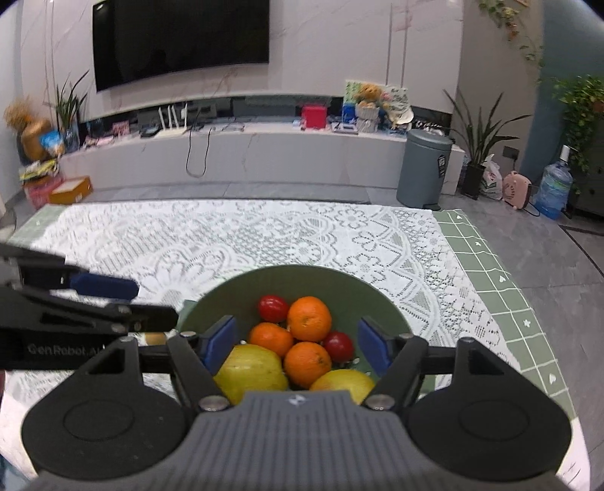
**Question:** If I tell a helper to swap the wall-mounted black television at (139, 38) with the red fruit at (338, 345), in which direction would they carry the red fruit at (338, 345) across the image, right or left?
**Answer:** Left.

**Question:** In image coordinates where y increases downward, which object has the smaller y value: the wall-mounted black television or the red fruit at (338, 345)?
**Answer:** The wall-mounted black television.

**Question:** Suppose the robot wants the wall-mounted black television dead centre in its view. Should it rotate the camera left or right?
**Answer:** Left.

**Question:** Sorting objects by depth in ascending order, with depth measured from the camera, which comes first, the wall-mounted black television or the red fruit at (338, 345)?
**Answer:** The red fruit.

